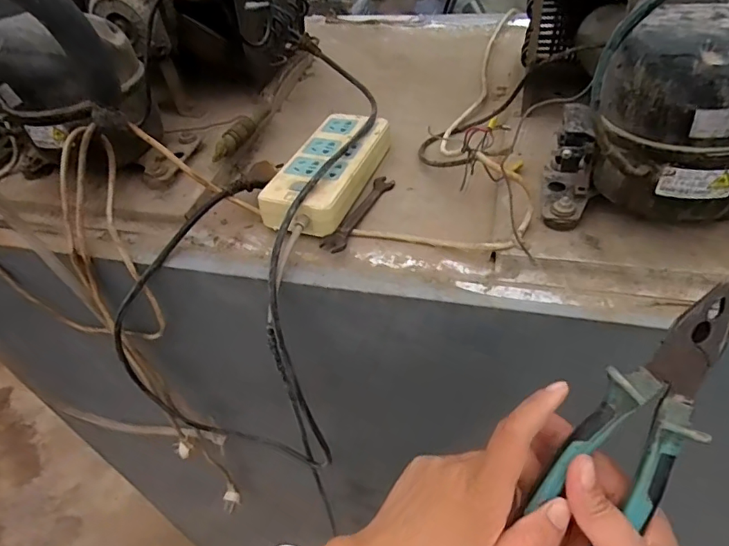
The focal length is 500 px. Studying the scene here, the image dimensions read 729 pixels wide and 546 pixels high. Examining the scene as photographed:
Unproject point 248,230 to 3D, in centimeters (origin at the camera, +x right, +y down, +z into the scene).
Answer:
(-11.6, -4.2, 50.6)

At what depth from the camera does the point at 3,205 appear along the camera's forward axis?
0.470 metres

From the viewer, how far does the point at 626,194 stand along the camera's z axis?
0.396m

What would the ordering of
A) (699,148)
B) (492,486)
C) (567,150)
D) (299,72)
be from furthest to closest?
(299,72)
(567,150)
(699,148)
(492,486)

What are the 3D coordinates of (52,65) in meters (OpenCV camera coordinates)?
(-0.289, -0.192, 0.466)

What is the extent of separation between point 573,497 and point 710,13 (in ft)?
1.084

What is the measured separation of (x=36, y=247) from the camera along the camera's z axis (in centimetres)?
50.9

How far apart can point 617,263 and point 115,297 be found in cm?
48.5

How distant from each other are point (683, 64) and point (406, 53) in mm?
512

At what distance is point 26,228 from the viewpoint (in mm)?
516

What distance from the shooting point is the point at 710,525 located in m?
0.696

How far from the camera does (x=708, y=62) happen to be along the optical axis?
1.040ft

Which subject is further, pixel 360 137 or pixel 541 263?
pixel 360 137

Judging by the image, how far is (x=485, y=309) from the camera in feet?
1.371

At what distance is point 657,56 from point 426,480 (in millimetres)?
310

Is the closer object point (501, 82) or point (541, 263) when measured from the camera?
point (541, 263)

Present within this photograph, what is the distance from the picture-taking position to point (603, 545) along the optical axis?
0.876 feet

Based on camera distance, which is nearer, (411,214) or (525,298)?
(525,298)

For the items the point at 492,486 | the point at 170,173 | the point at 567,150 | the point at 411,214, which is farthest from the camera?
the point at 170,173

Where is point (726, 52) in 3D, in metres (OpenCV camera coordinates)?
(0.228, -0.138, 0.317)

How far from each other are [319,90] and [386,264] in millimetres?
407

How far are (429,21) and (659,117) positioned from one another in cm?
60.2

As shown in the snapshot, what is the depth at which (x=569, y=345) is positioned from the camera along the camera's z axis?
41.0 cm
